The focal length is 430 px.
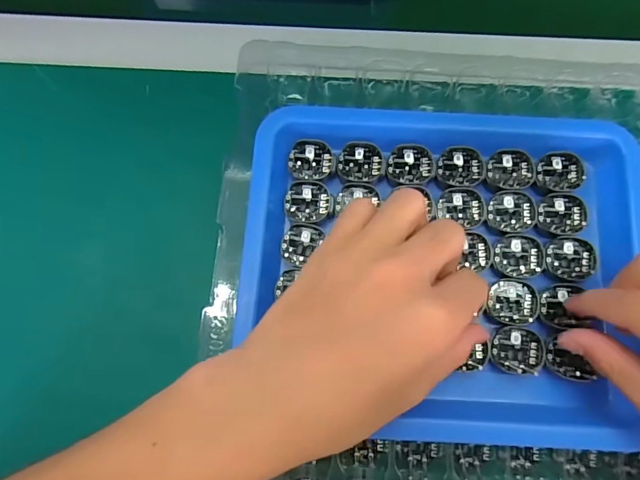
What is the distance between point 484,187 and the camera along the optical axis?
0.807ft

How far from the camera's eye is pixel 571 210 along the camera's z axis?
0.779 ft

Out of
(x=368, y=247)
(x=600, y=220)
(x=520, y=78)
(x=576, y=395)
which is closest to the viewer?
(x=368, y=247)

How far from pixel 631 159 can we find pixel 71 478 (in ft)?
1.015

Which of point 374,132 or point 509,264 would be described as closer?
point 509,264

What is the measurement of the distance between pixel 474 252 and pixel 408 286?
100mm

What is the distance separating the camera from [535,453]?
0.805ft

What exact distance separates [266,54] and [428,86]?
0.114m

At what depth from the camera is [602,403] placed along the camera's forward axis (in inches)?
8.23

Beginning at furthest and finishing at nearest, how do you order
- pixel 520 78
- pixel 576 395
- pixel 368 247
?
pixel 520 78, pixel 576 395, pixel 368 247

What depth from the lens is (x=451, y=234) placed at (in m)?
0.183

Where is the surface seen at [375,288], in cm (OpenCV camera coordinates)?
(2.1, 1.8, 15.9)

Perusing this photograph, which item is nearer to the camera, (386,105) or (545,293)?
(545,293)

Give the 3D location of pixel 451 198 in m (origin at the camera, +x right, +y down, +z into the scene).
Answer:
(0.078, -0.024, 0.246)

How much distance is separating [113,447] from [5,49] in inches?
13.10

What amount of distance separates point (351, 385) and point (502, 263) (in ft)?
0.429

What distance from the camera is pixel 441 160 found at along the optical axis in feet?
0.822

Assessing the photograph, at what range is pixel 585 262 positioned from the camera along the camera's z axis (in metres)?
0.232

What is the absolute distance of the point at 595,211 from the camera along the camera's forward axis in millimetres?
243

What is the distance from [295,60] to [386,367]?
22.2cm

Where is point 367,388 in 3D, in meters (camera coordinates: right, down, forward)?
(0.017, 0.053, 0.154)

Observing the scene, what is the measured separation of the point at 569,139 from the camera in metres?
0.244

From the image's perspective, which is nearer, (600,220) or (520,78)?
(600,220)
